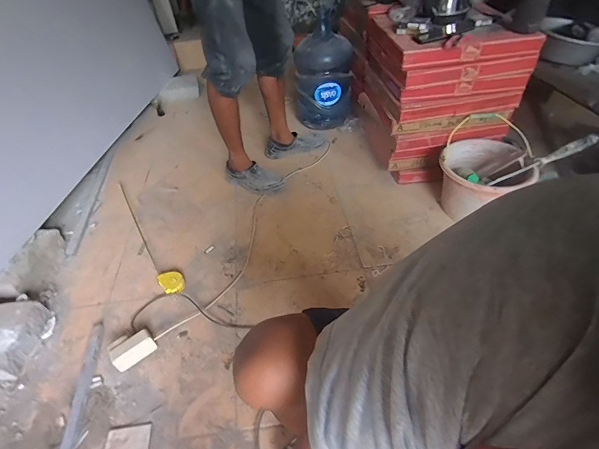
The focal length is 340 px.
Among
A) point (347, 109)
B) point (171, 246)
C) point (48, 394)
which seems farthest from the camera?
point (347, 109)

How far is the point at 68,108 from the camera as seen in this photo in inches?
68.28

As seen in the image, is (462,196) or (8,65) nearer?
(462,196)

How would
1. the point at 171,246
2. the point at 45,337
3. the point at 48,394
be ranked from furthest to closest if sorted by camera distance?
the point at 171,246
the point at 45,337
the point at 48,394

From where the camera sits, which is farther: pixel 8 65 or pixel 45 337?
pixel 8 65

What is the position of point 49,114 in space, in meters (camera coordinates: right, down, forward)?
(-1.280, -0.559, 1.653)

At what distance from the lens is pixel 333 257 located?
1.095 m

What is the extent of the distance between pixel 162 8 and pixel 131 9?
34.5 cm

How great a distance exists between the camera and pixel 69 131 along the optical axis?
1.736 meters

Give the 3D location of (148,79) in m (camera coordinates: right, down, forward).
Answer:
(-0.940, -0.893, 2.034)

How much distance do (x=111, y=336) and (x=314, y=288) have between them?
60.2cm

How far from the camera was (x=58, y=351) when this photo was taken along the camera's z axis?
2.981ft

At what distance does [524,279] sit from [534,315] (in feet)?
0.044

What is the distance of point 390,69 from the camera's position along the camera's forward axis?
113.1 cm

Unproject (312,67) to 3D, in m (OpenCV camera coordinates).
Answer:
(0.051, -0.683, 1.467)

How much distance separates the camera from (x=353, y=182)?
4.477ft

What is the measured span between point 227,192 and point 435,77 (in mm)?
830

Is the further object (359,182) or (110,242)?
(359,182)

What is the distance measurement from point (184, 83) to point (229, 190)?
106.1 cm

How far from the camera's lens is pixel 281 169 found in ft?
4.713

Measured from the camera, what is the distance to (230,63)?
1.039 meters

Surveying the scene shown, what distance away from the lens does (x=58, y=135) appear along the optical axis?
5.525ft

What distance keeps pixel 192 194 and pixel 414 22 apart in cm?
99.6
